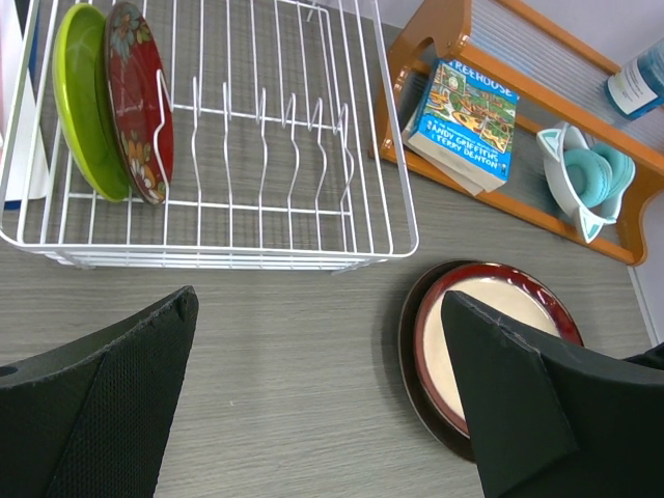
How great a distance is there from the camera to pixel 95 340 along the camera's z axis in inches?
3.72

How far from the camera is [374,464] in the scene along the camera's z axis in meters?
0.395

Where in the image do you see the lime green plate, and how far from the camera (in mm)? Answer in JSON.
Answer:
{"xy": [78, 104], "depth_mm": 270}

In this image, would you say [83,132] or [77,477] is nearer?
[77,477]

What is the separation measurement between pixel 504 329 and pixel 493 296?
1.329 feet

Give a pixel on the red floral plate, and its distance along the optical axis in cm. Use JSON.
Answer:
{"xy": [135, 104], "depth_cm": 32.6}

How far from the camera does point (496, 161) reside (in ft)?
1.655

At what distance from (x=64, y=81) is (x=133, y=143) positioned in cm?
7.2

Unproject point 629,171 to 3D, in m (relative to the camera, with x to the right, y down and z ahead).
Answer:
(0.436, -0.117, 0.593)

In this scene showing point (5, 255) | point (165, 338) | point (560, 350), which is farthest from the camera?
point (5, 255)

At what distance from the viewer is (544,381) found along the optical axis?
0.271ft

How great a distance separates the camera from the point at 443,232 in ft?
1.717

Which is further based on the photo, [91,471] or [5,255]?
[5,255]

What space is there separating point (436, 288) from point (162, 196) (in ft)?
0.974

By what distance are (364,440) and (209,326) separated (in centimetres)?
18.8

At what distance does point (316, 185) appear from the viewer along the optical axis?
473 millimetres

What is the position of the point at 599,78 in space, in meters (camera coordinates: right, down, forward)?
(0.342, -0.222, 0.517)

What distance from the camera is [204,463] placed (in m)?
0.341

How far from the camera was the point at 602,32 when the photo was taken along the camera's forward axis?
0.667 meters
